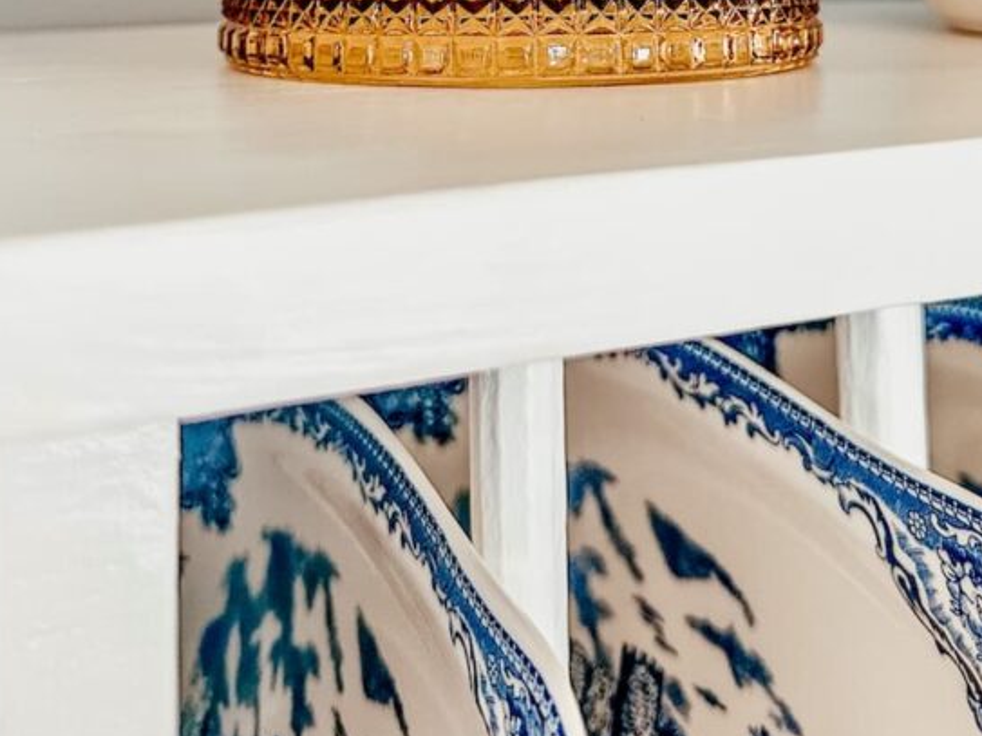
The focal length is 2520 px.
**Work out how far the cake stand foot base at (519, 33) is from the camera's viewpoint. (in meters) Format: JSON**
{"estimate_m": 0.479}

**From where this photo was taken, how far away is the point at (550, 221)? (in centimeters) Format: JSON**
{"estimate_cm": 37.7}

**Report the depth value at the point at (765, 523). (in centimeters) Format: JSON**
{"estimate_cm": 47.3}

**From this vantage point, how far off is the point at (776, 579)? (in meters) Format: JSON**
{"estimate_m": 0.471}

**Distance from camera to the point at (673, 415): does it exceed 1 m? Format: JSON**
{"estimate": false}

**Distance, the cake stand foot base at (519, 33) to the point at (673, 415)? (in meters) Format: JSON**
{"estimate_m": 0.083}

